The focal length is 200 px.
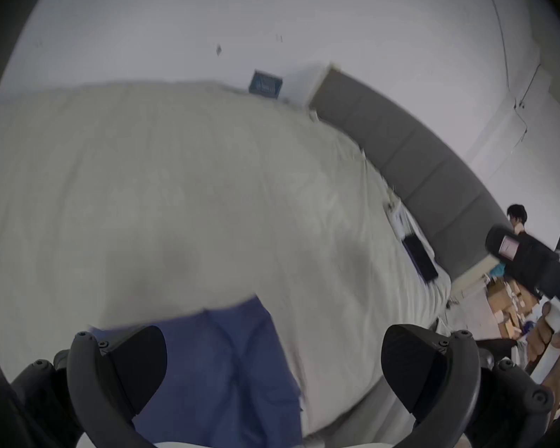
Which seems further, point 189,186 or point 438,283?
point 438,283

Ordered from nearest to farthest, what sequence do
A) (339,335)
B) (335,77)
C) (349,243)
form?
(339,335)
(349,243)
(335,77)

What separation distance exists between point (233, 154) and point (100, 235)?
331mm

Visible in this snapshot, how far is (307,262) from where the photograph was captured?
343 millimetres

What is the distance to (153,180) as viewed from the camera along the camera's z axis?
0.302 m

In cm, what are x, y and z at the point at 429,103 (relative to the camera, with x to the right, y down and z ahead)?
(154.3, -124.2, 142.5)

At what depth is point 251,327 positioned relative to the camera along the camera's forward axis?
23.3cm

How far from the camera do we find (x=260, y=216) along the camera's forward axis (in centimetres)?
36.1

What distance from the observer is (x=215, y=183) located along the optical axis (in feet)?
1.189

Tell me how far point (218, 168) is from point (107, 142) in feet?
0.874

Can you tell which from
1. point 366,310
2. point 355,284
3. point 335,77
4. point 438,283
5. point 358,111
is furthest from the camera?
point 335,77

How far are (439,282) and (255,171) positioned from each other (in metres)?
0.625

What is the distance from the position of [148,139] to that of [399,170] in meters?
0.794

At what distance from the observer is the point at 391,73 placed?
107.9cm

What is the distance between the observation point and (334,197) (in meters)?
0.507

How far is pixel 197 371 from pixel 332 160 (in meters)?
0.668

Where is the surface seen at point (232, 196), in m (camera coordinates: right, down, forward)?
(-0.088, -0.051, 0.360)

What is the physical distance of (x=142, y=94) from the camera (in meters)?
0.490

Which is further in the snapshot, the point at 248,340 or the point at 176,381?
the point at 248,340

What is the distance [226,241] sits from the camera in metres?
0.298

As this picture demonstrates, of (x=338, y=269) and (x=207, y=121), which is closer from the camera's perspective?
(x=338, y=269)

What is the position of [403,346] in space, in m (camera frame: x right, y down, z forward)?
(0.053, 0.052, 0.064)

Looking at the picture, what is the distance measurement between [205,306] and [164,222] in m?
0.140
